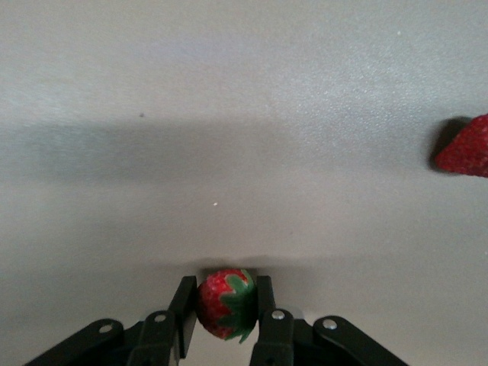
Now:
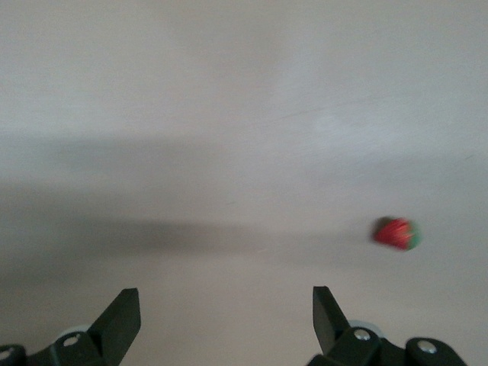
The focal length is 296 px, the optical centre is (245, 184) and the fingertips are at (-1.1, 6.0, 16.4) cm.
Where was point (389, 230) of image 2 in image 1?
[469, 139]
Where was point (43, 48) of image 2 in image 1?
out of view
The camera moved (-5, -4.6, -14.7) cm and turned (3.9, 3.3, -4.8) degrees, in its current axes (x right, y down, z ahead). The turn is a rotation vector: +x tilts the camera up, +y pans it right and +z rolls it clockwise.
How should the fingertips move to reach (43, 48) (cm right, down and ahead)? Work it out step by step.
In image 1: out of view, so can't triangulate
Estimated depth ≈ 25.8 cm
Right of the camera ≈ -17.9 cm
Down from the camera ≈ -12.0 cm
From the fingertips = (right, down, depth) - fingertips = (-17.9, -12.0, 25.8) - (-1.1, 6.0, 16.4) = (-16.8, -18.0, 9.4) cm
If I closed now, would that point be between the fingertips? no
